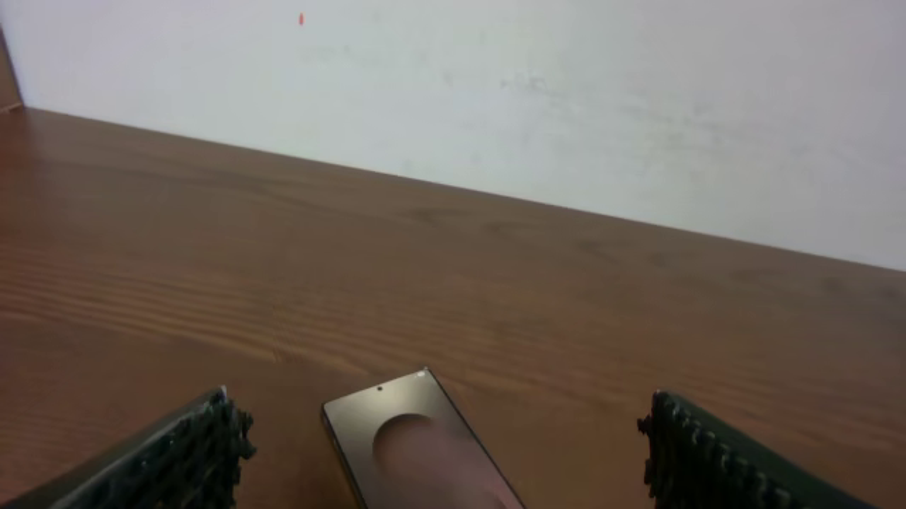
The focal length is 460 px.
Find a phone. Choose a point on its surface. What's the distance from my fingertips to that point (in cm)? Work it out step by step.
Where the fingertips would meet: at (451, 417), depth ≈ 9.5 cm
Phone: at (419, 465), depth ≈ 25.7 cm
Forward = object depth − fingertip depth = 25.7 − 9.5 = 16.2 cm
Right of the fingertips ≈ -2.0 cm
Down from the fingertips ≈ 8.5 cm
Straight-line distance = √(forward² + right² + down²) = √(16.2² + (-2.0)² + 8.5²) = 18.4 cm
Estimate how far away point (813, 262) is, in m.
0.633
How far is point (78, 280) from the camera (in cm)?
34.2
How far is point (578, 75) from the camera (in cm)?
55.3
